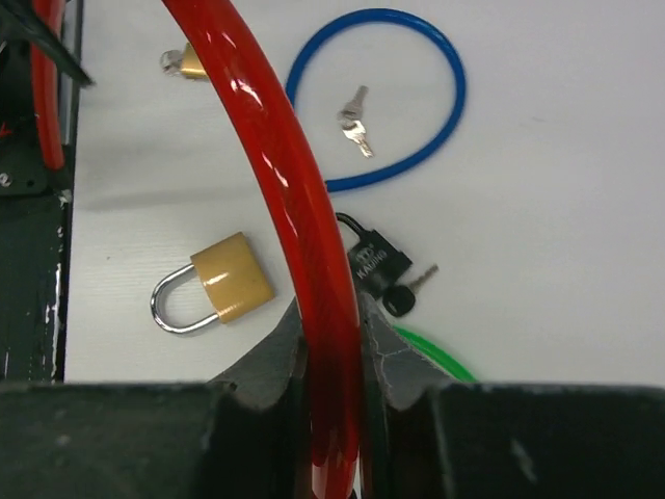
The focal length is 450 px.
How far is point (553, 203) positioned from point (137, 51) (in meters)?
0.44

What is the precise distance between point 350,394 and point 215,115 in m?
0.40

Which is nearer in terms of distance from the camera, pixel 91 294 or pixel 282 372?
pixel 282 372

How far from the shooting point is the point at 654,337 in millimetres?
408

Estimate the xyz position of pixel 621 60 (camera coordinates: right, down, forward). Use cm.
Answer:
(31.8, -20.7, 48.3)

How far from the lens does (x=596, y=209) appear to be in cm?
43.8

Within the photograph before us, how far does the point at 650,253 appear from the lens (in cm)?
42.9

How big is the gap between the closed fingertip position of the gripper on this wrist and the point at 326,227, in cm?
5.8

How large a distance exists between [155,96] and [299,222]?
416mm

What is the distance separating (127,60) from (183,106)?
0.257 feet

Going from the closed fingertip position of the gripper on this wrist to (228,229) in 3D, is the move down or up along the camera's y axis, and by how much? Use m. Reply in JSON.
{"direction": "up", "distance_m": 0.036}

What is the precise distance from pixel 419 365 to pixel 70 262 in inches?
15.79

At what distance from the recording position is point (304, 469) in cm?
8.7

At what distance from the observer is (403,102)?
0.46 metres

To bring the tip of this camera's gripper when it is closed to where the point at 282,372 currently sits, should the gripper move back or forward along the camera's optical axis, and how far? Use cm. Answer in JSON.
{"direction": "back", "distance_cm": 6.6}

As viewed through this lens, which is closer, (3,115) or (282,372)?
(282,372)

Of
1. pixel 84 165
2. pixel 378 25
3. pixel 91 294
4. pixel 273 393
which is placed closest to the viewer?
pixel 273 393

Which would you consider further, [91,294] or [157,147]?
[157,147]

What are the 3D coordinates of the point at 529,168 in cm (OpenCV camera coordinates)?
(19.8, -8.1, 44.5)

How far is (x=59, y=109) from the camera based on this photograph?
43.7cm

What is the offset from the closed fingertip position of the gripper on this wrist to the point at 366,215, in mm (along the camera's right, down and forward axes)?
(31, -49, 275)

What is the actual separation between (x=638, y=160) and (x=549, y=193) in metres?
0.11

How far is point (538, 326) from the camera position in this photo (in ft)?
1.33

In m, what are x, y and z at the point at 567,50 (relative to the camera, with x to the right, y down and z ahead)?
(0.258, -0.218, 0.483)

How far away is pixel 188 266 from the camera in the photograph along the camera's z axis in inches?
15.71

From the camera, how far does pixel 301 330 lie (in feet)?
0.35

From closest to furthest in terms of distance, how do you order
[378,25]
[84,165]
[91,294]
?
[91,294] < [84,165] < [378,25]
